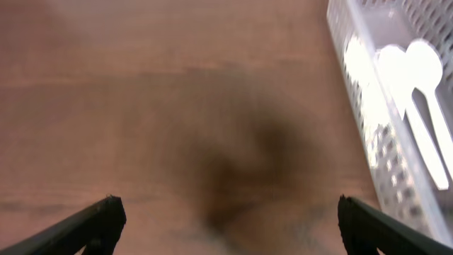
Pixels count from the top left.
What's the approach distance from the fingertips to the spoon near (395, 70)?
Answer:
Around 8.8 inches to go.
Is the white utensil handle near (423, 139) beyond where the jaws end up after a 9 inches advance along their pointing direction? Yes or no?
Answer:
no
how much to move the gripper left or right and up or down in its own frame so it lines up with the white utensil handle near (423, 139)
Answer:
Go 8.5 inches to the right and 1.9 inches down.
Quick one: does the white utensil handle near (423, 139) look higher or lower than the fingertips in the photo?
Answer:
The white utensil handle near (423, 139) is higher in the photo.
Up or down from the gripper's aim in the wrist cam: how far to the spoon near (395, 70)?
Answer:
0.4 inches up in the wrist view.
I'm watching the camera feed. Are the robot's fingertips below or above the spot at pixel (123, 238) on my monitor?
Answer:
In the frame, the robot's fingertips are above the spot at pixel (123, 238).
